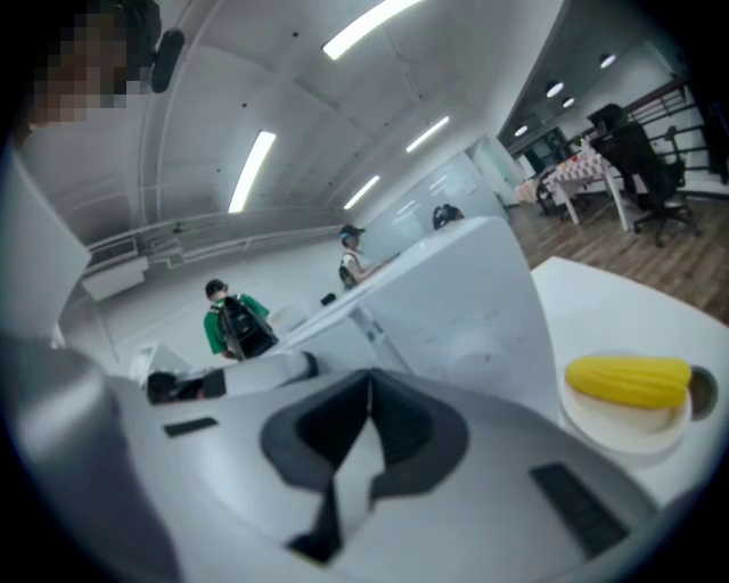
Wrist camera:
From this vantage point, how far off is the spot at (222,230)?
105.0 in

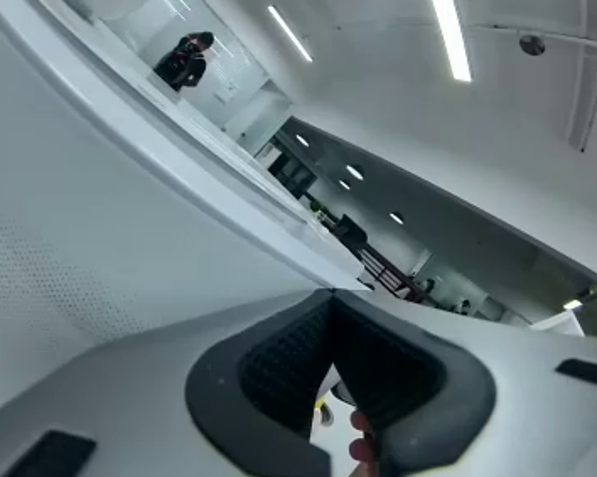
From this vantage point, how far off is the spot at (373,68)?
153.3 in

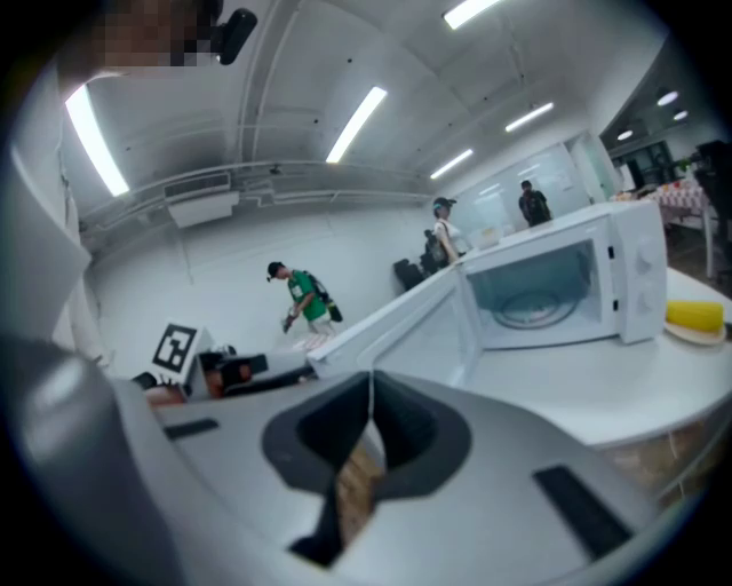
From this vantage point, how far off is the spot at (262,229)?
107.3 in

